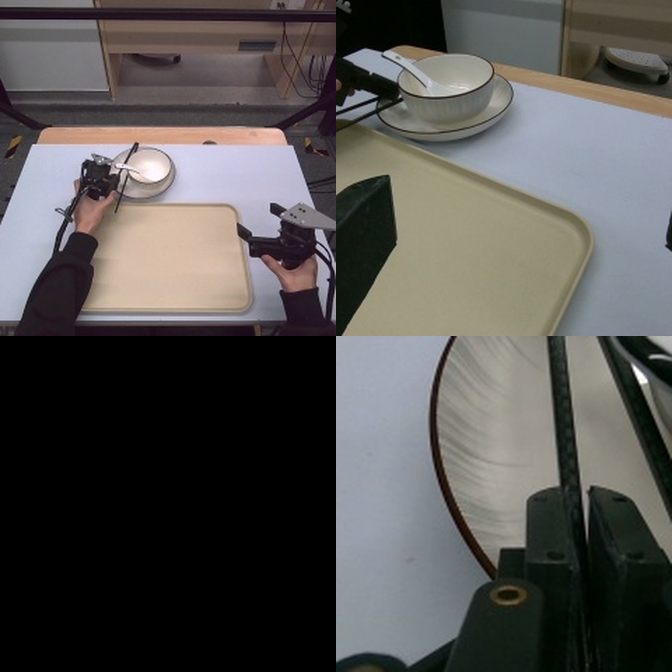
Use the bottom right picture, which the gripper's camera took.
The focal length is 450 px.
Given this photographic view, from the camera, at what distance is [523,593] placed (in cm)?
6.9

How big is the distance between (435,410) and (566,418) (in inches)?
1.49

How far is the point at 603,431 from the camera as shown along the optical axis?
153 mm

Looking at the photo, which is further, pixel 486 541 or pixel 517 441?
pixel 517 441

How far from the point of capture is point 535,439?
15.0 centimetres

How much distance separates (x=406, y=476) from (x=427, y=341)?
0.070 m

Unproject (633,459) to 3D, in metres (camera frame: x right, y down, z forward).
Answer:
(0.044, -0.015, 0.147)

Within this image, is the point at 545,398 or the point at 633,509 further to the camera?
the point at 545,398

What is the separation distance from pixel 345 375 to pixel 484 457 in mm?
84

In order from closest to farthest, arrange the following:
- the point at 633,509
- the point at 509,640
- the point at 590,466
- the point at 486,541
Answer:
the point at 509,640, the point at 633,509, the point at 486,541, the point at 590,466

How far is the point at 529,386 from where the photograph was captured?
16.0 centimetres

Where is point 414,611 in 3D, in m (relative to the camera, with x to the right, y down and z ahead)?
(-0.026, 0.032, 0.133)

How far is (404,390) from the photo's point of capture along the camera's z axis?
0.584ft

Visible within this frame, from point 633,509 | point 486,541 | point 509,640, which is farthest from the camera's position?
point 486,541

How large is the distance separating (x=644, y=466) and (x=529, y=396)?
0.155 ft

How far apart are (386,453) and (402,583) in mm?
50

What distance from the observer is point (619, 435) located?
0.152 metres

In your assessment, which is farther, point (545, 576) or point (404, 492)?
point (404, 492)

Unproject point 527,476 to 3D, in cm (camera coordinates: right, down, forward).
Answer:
(0.8, -0.9, 14.3)

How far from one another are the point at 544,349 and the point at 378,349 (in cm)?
7.3

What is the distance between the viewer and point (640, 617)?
7.4 centimetres

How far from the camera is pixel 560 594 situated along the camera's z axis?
2.95 inches

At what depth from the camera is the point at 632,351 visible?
0.055 metres
